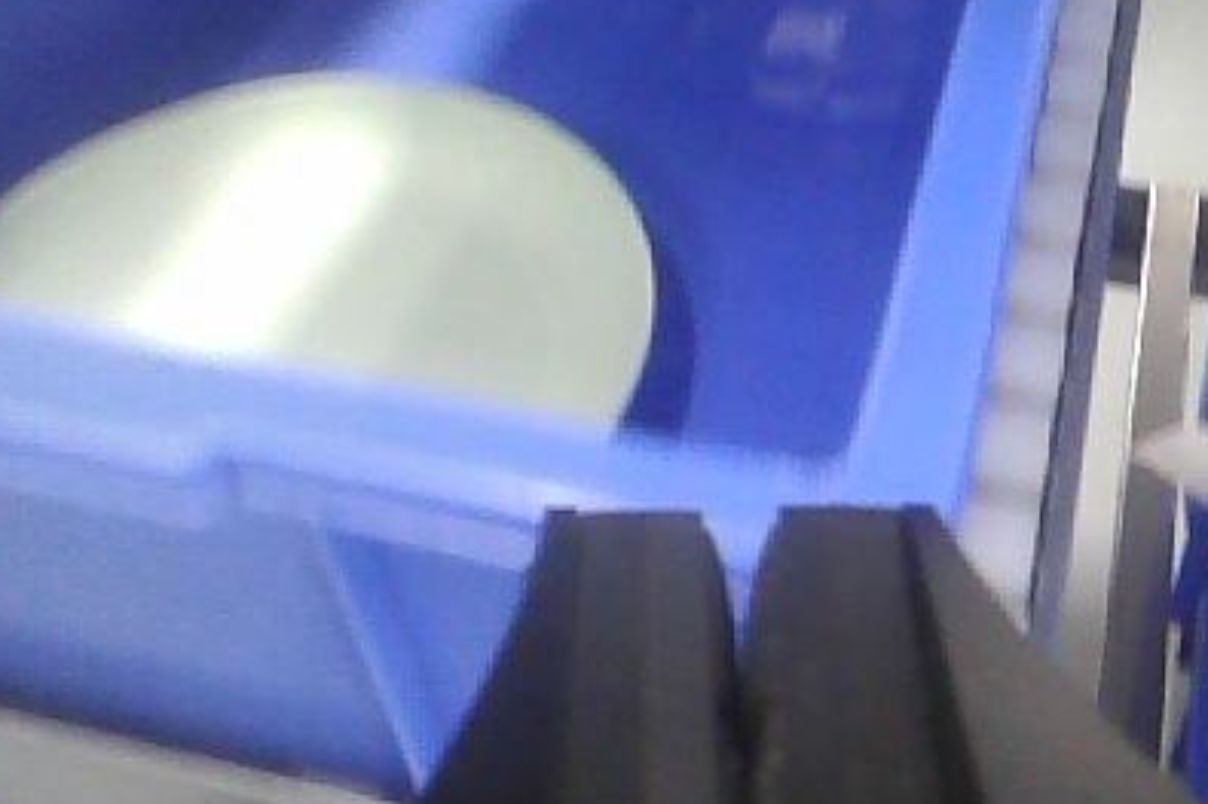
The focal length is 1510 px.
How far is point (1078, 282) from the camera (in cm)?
51.6
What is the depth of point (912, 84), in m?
0.58
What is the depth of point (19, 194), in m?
0.49
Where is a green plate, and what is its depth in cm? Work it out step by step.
Pixel: (301, 255)
Edges: (41, 168), (655, 281)
Span in the image = √((655 − 41)² + (281 − 168)²) = 624 px
Real span ≈ 20.5 cm
Depth = focal length × real span / span in the image = 1510 × 20.5 / 624 = 49.6 cm
